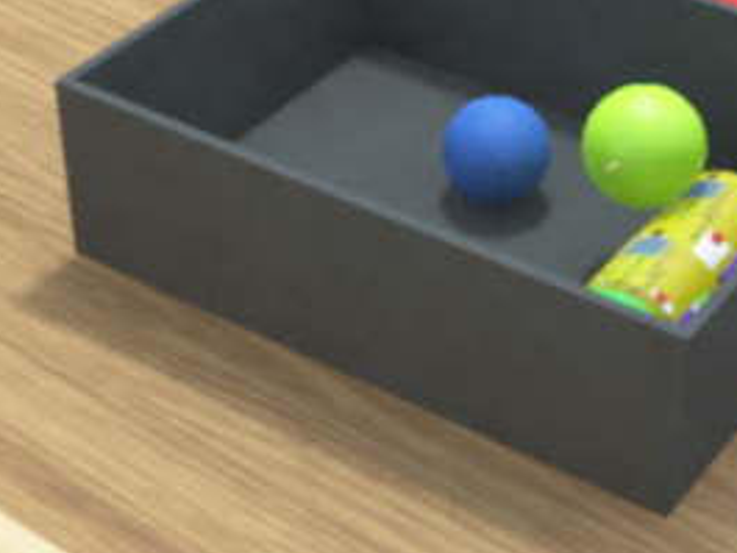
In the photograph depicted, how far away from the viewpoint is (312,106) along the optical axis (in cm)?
131.1

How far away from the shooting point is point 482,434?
105.9cm

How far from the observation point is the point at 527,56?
1.295 metres

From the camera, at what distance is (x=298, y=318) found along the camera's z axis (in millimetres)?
1099

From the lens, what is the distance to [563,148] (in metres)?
1.271

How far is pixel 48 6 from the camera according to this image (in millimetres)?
1425

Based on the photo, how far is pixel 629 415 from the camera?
3.228ft

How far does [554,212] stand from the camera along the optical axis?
1.216m

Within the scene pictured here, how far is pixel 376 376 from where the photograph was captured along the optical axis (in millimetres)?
1086

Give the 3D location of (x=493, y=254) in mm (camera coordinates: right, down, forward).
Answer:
(63, -11, 989)
